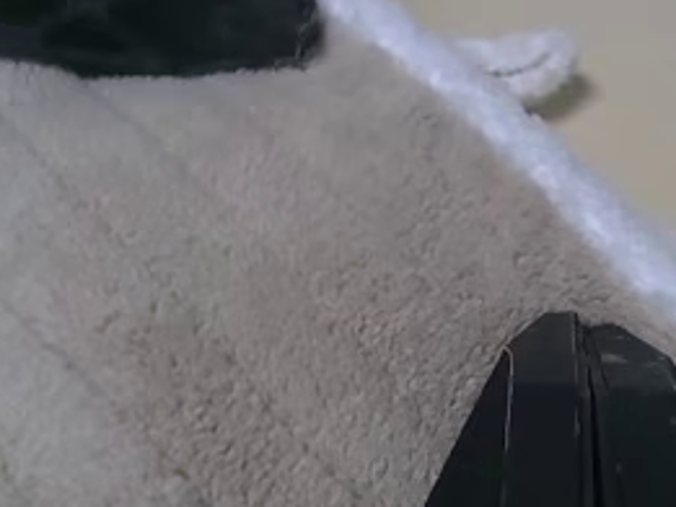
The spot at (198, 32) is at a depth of 18.4 cm.
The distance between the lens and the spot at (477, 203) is 18.5 cm.
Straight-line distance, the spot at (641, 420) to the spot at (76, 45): 12.5 cm.
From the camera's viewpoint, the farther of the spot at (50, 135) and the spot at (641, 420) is the spot at (50, 135).
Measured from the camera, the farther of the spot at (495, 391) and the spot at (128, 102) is the spot at (128, 102).
